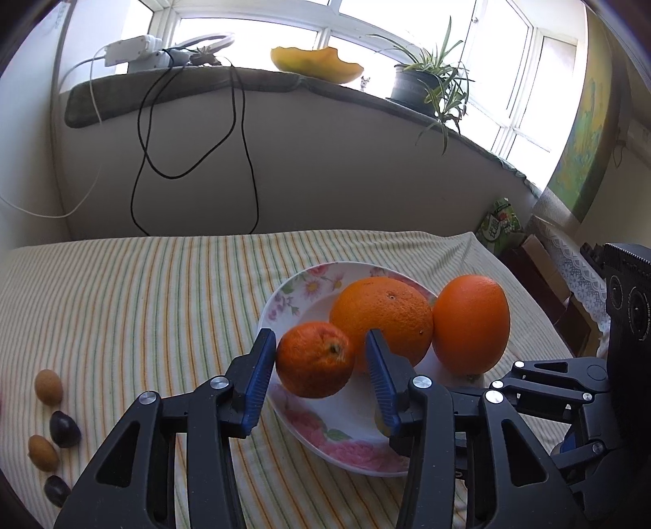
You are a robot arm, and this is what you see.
Query: dist the windowsill at [247, 81] to the mandarin at [315, 358], in centimeters? Roughly is fine. Number only.
Result: 40
Query: I'm wondering how far the floral plate at [325, 443] is from point [425, 330]. In centimeters, please. Roughly is fine. Number only.
Result: 9
Query: Is the mandarin at [315, 358] further back in the scene than the windowsill at [247, 81]? Return a boolean.
Result: false
Query: Can you tell me which is farther away, the floral plate at [325, 443] or point [130, 151]?
Result: point [130, 151]
Query: If you measured from the camera, would point [425, 330] or point [202, 272] be closer?
Result: point [425, 330]
